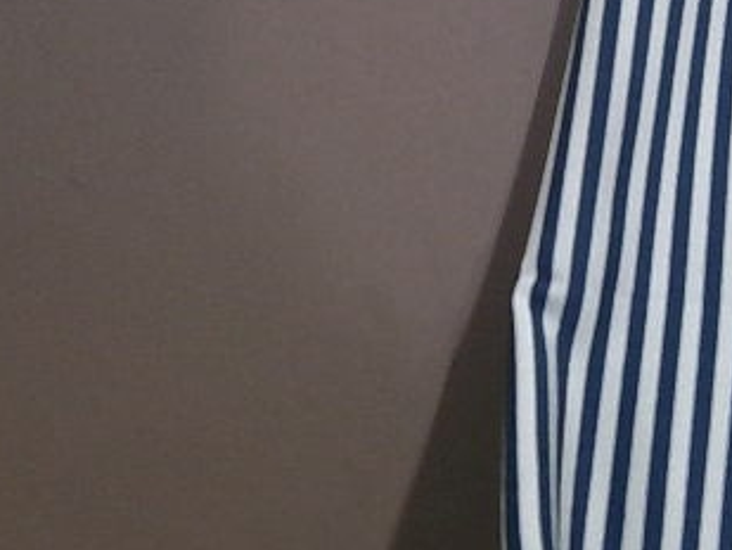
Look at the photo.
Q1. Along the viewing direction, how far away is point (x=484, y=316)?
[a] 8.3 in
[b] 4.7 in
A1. [a] 8.3 in

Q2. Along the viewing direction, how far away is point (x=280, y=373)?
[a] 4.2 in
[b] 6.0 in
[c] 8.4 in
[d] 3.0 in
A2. [c] 8.4 in

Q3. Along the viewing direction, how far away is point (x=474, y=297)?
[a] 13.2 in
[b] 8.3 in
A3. [b] 8.3 in

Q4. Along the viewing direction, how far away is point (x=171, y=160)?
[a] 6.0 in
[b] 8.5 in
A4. [b] 8.5 in

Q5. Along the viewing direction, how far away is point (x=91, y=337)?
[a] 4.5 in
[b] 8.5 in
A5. [b] 8.5 in

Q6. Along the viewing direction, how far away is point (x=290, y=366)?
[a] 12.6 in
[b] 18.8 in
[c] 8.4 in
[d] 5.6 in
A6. [c] 8.4 in

